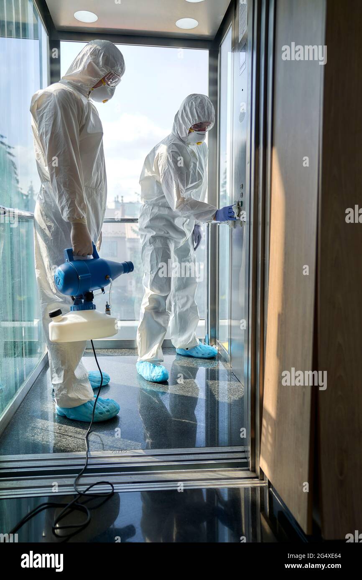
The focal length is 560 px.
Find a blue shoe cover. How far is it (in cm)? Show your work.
Location: (87, 410)
Edge pixels: (56, 413), (120, 408)
Size in the image = √((120 − 56)² + (413 − 408)²) = 64 px
Actual size ≈ 30.6 cm
Distance = focal length × actual size ÷ size in the image = 560 × 30.6 ÷ 64 = 267.8 cm
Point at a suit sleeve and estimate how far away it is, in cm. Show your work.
Location: (62, 151)
Edge pixels: (52, 93), (74, 220)
Size in the image = √((74 − 52)² + (220 − 93)²) = 129 px
Actual size ≈ 54.9 cm
Distance = focal length × actual size ÷ size in the image = 560 × 54.9 ÷ 129 = 238.3 cm
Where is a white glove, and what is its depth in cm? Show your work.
Location: (80, 239)
Edge pixels: (77, 221), (84, 257)
Size in the image = √((84 − 77)² + (257 − 221)²) = 37 px
Actual size ≈ 15.1 cm
Distance = focal length × actual size ÷ size in the image = 560 × 15.1 ÷ 37 = 228.5 cm
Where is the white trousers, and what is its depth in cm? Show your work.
Location: (167, 297)
Edge pixels: (161, 361), (171, 238)
Size in the image = √((171 − 161)² + (361 − 238)²) = 123 px
Actual size ≈ 74.9 cm
Distance = focal length × actual size ÷ size in the image = 560 × 74.9 ÷ 123 = 341.0 cm
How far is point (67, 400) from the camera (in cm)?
267.3
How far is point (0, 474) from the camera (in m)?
2.227
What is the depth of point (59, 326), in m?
2.030
